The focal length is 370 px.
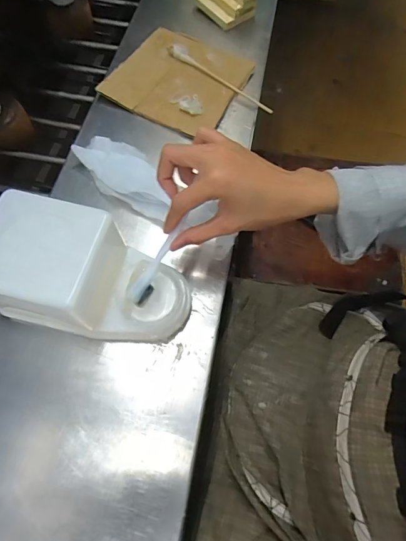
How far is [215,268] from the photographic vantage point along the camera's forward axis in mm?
430

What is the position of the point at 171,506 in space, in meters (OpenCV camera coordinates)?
(-0.028, 0.203, 0.354)

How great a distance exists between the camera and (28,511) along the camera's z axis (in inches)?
14.01

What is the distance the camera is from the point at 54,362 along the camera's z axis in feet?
1.28

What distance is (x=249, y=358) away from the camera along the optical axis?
480mm

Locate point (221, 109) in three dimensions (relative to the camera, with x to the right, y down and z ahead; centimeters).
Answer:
(2.6, -23.7, 51.3)

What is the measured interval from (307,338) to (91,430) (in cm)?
27.3

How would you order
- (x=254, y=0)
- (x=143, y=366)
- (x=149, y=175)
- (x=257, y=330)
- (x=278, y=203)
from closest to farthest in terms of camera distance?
(x=278, y=203)
(x=143, y=366)
(x=149, y=175)
(x=257, y=330)
(x=254, y=0)

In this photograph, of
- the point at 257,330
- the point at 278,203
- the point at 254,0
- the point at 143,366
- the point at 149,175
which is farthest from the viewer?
the point at 254,0

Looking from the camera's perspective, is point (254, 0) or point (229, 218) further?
point (254, 0)

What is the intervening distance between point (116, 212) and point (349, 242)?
0.905 feet

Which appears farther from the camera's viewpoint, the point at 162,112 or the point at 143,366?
the point at 162,112

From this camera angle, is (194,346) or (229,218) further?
(194,346)

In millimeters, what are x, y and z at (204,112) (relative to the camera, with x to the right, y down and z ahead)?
(2, -227, 501)

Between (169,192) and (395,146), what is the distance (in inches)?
61.49

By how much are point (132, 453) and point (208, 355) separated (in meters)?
0.11

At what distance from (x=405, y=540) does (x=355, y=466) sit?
0.191 ft

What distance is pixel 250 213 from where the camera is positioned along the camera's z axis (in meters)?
0.33

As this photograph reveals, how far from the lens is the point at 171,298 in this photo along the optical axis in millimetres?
386

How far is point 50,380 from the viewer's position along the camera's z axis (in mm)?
387

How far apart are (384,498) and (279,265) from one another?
1.299ft

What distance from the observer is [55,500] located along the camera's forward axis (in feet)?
1.18

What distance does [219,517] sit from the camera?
45.3 cm
